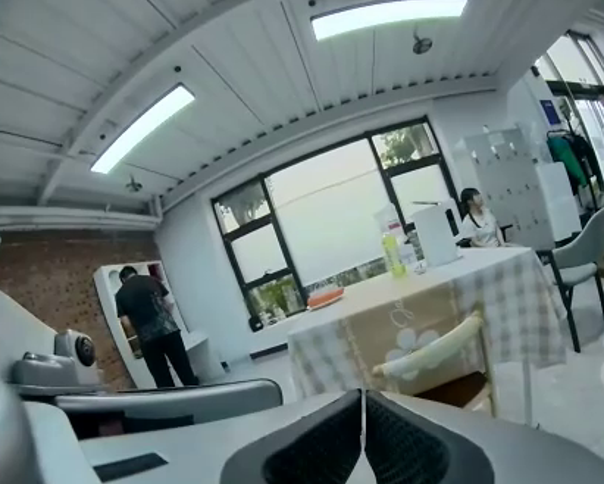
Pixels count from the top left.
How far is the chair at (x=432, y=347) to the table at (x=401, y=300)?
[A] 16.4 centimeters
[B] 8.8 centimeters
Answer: A
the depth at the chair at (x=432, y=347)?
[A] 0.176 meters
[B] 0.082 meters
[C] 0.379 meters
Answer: C
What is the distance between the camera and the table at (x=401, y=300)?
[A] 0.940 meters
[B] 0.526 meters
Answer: B
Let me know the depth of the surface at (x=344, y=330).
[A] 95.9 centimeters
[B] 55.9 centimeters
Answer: B
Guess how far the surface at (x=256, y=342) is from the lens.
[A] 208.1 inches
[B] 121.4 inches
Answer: B
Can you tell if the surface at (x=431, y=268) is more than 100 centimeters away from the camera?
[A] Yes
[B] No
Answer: B
